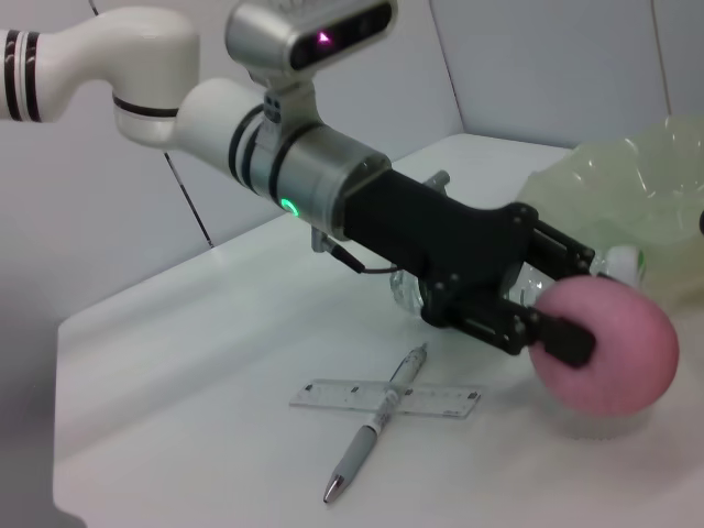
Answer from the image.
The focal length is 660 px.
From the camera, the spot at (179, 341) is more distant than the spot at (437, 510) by three hundred two millimetres.
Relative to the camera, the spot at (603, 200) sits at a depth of five hundred sixty millimetres.
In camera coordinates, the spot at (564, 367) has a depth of three hundred twenty-three millimetres.
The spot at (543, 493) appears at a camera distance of three hundred thirty millimetres.
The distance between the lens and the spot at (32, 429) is eight hundred fifty-one millimetres.
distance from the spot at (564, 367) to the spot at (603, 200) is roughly two hundred eighty millimetres
